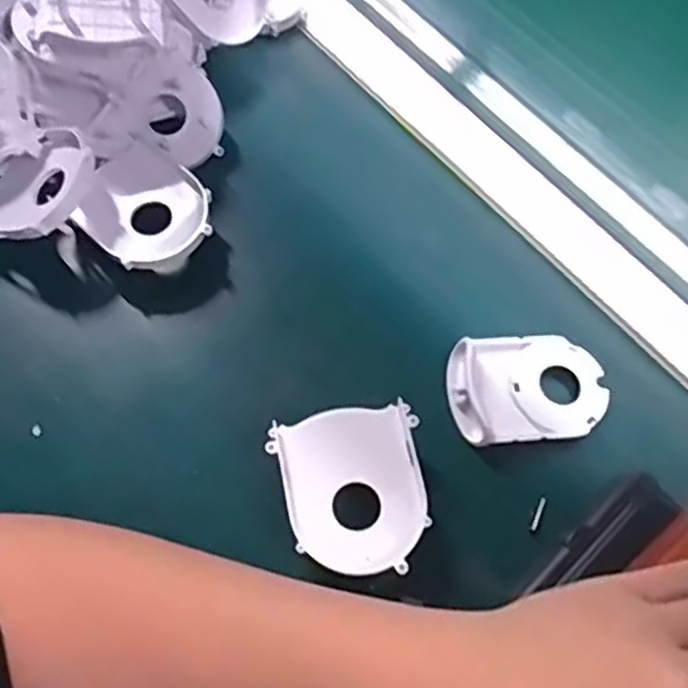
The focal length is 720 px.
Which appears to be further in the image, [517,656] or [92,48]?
[92,48]

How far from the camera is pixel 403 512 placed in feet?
1.130

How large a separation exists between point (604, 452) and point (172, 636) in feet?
0.764

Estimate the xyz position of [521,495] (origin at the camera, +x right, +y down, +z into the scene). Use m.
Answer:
(0.092, 0.079, 0.371)

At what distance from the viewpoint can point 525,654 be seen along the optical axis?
0.850 ft

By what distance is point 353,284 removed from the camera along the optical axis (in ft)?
1.387

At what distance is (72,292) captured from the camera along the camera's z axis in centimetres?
41.4

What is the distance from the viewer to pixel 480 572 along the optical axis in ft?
1.157

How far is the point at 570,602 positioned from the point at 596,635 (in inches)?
0.56

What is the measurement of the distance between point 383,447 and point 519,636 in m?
0.118

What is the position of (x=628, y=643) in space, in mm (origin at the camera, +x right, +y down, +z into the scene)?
(101, 106, 253)

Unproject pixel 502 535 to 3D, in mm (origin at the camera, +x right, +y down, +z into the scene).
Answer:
(80, 97, 362)

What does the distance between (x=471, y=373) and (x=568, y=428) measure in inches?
2.31

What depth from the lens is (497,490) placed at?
371mm

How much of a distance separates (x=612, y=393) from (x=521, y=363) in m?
0.053

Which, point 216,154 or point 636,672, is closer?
point 636,672

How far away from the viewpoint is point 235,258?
418 mm

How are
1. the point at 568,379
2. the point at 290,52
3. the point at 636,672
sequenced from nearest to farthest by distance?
the point at 636,672 < the point at 568,379 < the point at 290,52

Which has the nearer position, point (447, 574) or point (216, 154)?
point (447, 574)

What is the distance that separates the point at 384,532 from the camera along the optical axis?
13.39 inches

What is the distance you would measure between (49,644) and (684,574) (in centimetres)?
24.9

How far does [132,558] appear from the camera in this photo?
0.975ft

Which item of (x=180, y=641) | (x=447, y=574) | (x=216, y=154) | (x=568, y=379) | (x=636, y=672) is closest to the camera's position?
(x=636, y=672)
